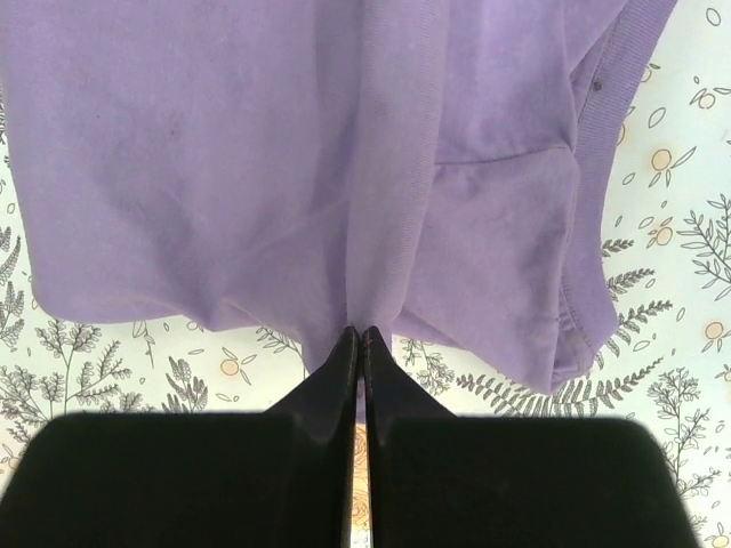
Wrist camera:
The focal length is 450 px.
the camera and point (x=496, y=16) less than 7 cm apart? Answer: No.
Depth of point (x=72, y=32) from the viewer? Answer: 15.7 cm.
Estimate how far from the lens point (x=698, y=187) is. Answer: 19.0 cm.
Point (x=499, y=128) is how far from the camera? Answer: 17.8 cm.
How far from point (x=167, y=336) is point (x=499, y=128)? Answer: 18.3 cm.
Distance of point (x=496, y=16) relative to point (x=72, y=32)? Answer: 15.3 cm.
